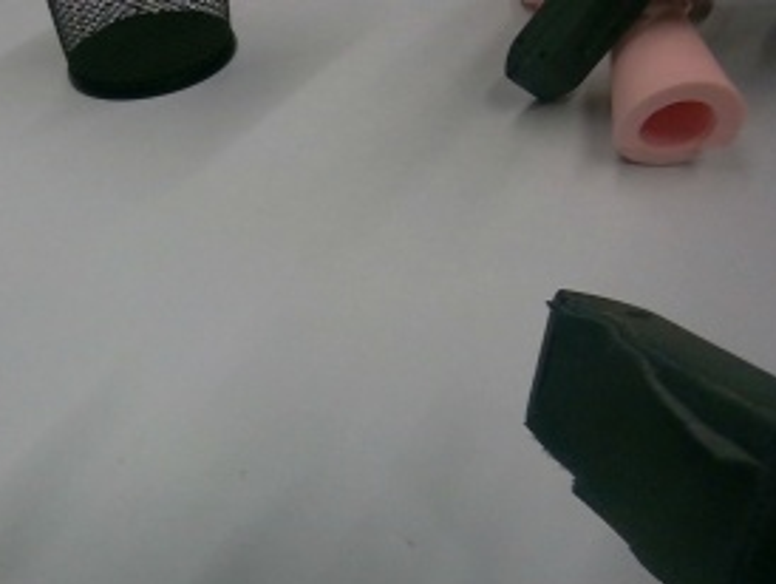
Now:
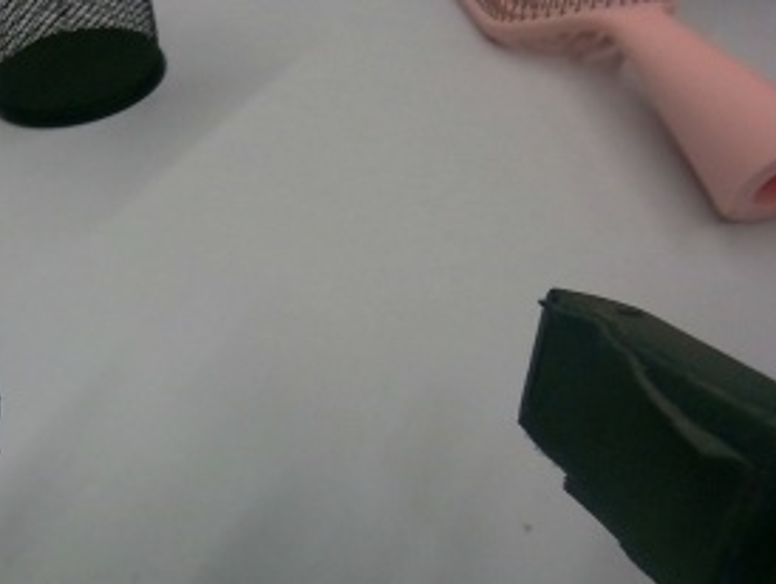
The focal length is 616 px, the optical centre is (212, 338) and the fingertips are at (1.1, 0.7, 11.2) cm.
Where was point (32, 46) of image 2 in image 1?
[111, 26]
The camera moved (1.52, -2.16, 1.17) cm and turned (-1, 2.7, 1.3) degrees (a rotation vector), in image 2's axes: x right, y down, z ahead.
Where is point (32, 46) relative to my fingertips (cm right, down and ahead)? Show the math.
In image 1: (111, 26)
Lens distortion: small
Corrected for the turn = (111, 26) rotated by (1, -2.7, -1.3) degrees = (73, 12)
Parallax in x = 73 - 32 = 41 px
Pixels from centre = 73 - 212 = -139 px
Depth = (focal length × move right - pixels from centre × move ahead) / parallax = (616 × 1.52 - (-139) × 1.17) / 41 = (936.32 - (-162.63)) / 41 = 1098.95 / 41 = 26.8 cm
Right of the camera = (x - centre x) × depth / focal length = (32 - 212) × 26.8 / 616 = -7.8 cm
Down from the camera = (y - centre y) × depth / focal length = (46 - 338) × 26.8 / 616 = -12.7 cm
From the fingertips = (right, down, depth) - fingertips = (-7.8, -12.7, 26.8) - (1.1, 0.7, 11.2) = (-8.9, -13.4, 15.6) cm
Is that point where the fingertips would close? no
